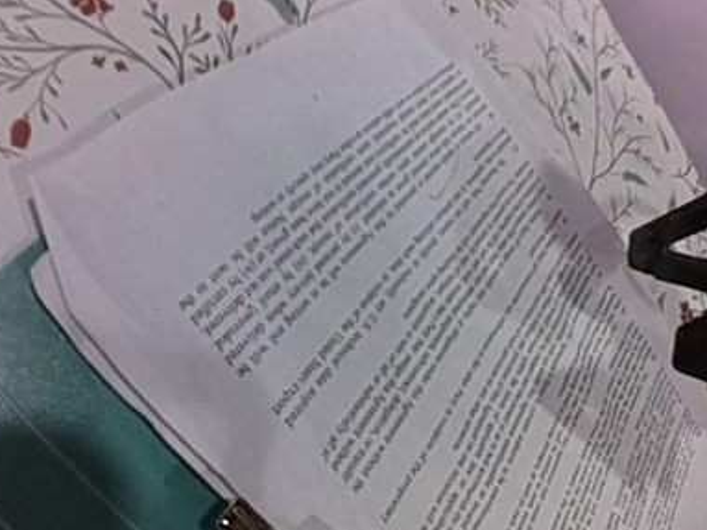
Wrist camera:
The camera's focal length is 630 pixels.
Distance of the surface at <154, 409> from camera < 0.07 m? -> no
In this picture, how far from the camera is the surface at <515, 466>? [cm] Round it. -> 20 cm
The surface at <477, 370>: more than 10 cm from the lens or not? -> yes
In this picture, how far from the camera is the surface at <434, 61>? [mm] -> 245 mm
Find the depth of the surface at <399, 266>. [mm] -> 198 mm
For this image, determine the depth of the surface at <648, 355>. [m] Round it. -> 0.27 m
